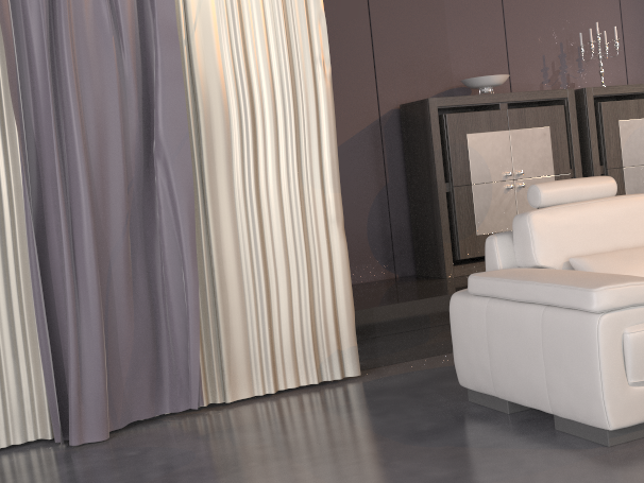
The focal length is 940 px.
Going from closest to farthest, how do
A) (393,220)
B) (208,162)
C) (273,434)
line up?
(273,434) → (208,162) → (393,220)

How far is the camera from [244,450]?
11.5ft

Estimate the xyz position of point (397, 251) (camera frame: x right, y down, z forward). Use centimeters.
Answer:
(48, 6, 589)

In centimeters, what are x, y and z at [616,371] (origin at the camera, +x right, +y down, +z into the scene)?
(96, 42, 306)

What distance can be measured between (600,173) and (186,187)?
3.14 metres

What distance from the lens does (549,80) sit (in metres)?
6.33

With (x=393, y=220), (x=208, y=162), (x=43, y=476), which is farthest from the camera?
(x=393, y=220)

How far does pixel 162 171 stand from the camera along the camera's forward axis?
4.00 meters

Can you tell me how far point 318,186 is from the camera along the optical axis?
440 cm

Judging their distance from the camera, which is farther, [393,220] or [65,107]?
[393,220]

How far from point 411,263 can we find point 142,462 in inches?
110

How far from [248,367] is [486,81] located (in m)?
2.53

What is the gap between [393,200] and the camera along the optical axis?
231 inches

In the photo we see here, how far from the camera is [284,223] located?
4359 mm

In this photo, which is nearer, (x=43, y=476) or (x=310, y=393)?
(x=43, y=476)

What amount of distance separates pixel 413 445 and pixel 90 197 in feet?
5.30

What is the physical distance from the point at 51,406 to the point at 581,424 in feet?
6.82

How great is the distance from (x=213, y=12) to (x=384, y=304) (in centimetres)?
168

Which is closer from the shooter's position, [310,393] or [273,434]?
[273,434]

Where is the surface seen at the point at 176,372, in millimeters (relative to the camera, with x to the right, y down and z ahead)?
(-620, 557, 4072)

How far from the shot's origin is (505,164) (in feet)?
18.7

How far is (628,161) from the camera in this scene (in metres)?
6.09

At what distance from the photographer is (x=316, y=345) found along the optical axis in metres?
4.43
